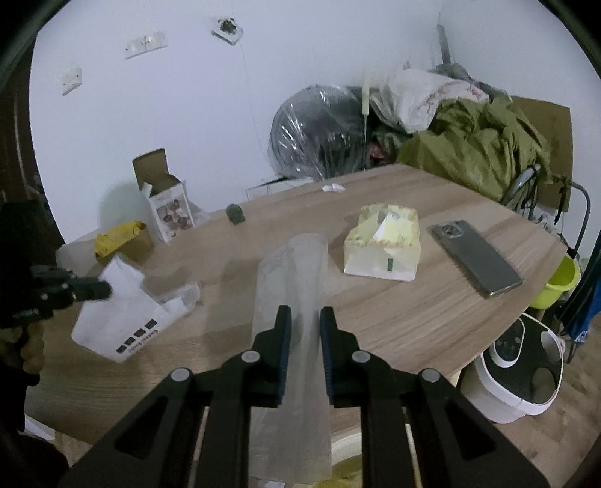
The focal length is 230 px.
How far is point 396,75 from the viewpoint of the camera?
644mm

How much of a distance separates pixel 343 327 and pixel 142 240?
49.7 cm

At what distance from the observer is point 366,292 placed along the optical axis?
10.28 inches

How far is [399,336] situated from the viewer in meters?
0.20

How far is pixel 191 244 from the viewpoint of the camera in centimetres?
46.2

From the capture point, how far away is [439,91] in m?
0.61

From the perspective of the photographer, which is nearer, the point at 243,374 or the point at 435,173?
the point at 243,374

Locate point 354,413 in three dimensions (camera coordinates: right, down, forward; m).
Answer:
(0.041, 0.132, 0.150)

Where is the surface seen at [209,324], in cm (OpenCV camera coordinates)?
(-11.8, 9.2, 26.0)

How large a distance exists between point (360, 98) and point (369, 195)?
531 millimetres

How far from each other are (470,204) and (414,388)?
1.544 ft

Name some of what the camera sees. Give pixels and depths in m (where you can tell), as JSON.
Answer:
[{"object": "yellow tissue pack", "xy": [381, 244], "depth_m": 0.250}, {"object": "clear plastic sleeve", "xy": [297, 278]}, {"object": "green bucket", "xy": [556, 282]}, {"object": "package", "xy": [124, 323], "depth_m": 0.167}, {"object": "phone", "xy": [475, 257], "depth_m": 0.248}, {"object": "small white wrapper", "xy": [333, 188], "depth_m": 0.550}]

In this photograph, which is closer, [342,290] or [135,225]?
[342,290]

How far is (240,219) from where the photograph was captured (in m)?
0.50

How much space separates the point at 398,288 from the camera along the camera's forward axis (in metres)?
0.25

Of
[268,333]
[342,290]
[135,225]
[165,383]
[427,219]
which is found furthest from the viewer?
[135,225]

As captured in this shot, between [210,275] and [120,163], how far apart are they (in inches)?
24.25
